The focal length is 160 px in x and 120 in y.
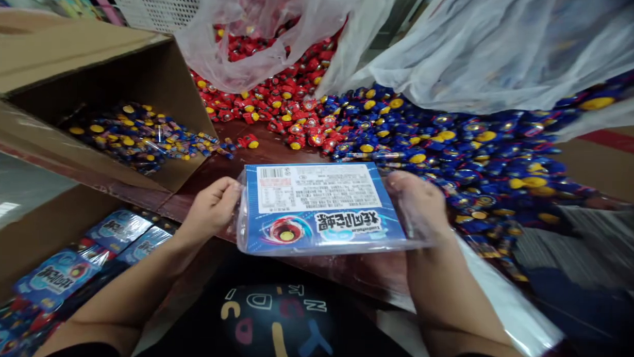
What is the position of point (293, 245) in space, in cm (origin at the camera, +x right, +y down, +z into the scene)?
(-2.8, 10.4, 19.3)

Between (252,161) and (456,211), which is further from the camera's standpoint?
(456,211)

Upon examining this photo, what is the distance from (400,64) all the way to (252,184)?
706 millimetres

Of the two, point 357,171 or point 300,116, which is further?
point 300,116

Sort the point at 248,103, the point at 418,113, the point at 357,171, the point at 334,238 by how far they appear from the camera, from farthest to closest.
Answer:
the point at 418,113 > the point at 248,103 > the point at 357,171 > the point at 334,238

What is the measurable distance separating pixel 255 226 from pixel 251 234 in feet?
0.05

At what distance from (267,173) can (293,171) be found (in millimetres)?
38

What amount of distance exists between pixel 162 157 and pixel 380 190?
23.56 inches

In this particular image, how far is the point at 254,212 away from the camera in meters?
0.19

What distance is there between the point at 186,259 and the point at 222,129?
23.01 inches

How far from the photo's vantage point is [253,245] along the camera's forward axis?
177 mm

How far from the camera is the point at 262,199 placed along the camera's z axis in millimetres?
202

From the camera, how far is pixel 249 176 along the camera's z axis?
8.32 inches

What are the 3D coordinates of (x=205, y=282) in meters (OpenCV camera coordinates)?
(-0.281, 0.354, 0.362)

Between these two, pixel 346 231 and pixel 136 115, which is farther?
pixel 136 115

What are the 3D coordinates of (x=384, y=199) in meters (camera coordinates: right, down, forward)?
(0.091, 0.038, 0.262)

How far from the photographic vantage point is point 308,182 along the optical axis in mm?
234

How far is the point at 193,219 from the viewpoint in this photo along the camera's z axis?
6.91 inches

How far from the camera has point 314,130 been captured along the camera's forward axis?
0.62 metres

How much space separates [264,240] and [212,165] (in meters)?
0.42

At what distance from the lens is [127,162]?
1.084ft

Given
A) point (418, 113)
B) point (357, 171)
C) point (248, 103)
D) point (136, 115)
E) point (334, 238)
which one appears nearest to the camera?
point (334, 238)

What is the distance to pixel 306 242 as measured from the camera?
0.651ft
